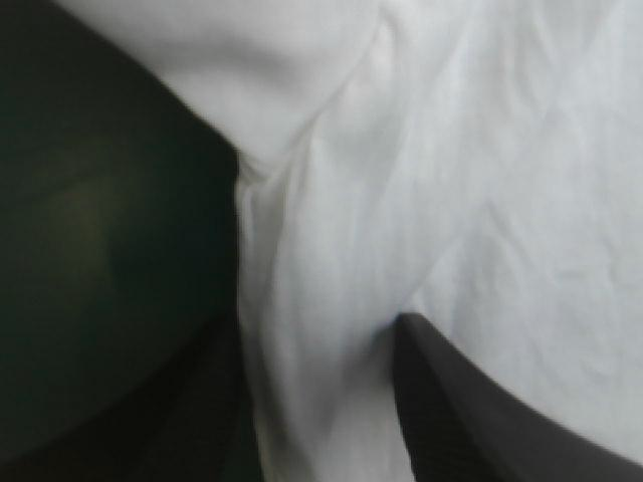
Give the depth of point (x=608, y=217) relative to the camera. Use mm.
117
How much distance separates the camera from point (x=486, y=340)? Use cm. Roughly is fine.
12
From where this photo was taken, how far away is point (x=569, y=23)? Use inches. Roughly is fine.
4
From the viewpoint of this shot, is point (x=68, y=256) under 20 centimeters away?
Yes.
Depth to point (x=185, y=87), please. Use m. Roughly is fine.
0.10
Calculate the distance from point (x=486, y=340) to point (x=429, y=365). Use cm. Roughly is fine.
4
